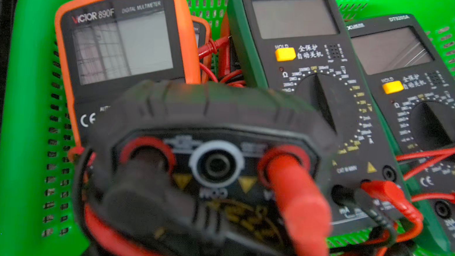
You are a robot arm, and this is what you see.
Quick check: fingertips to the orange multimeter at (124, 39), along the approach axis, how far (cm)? I'd say 5.8 cm.
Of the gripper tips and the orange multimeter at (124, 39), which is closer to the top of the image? The orange multimeter at (124, 39) is nearer the top of the image than the gripper tips.
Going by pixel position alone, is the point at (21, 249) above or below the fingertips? The point at (21, 249) appears below the fingertips in the camera image.
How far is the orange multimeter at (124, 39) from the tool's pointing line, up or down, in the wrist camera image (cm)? 7.1 cm up in the wrist view.
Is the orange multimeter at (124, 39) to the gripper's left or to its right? I'm going with left.
